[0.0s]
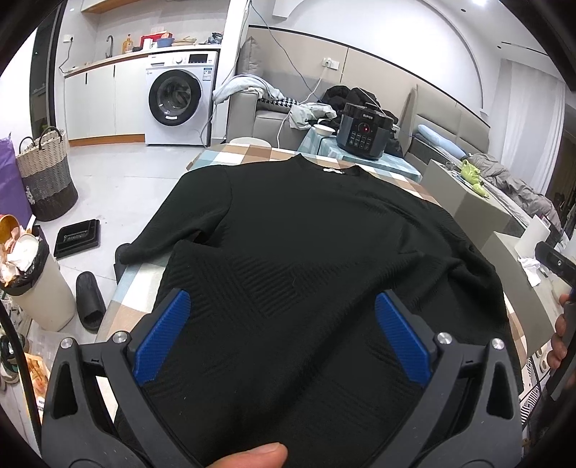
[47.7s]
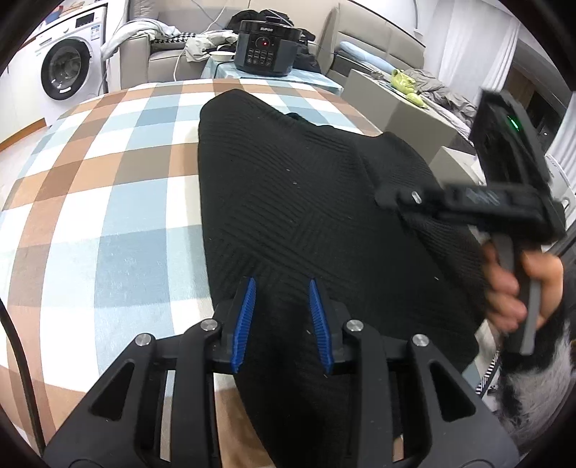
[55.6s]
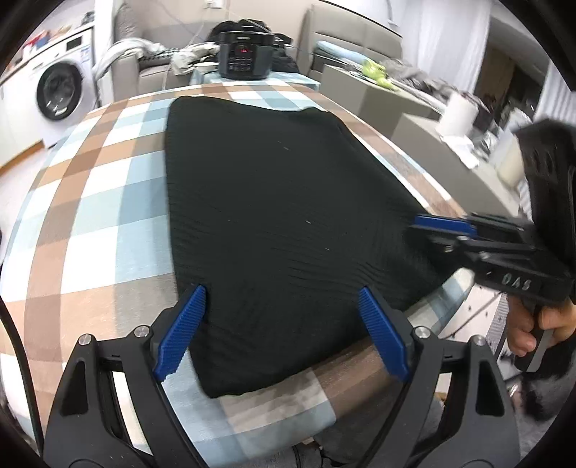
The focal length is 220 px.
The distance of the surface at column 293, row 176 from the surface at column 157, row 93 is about 19.2 inches.
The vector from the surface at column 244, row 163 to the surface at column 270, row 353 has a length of 6.8 inches.
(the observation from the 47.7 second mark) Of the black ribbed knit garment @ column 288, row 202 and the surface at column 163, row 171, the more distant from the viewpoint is the surface at column 163, row 171.
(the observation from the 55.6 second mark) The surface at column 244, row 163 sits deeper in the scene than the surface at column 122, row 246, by 2.2 inches.
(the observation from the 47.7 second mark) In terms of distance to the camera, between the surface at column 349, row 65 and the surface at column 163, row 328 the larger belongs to the surface at column 349, row 65.
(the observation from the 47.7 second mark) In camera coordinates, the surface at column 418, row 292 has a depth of 5.9 inches.
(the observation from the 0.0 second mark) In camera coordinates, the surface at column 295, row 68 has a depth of 78.4 inches.
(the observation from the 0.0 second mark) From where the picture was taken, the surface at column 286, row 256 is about 12.0 inches away.
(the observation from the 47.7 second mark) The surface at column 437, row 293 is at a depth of 5.9 inches.
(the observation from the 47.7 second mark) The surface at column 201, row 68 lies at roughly 42.2 inches from the camera.
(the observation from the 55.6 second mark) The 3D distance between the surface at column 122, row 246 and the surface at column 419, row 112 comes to 42.7 inches.
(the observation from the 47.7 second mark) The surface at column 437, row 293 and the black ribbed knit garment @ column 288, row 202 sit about 6.0 inches from each other.
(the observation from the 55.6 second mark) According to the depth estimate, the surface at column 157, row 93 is 16.8 inches from the camera.
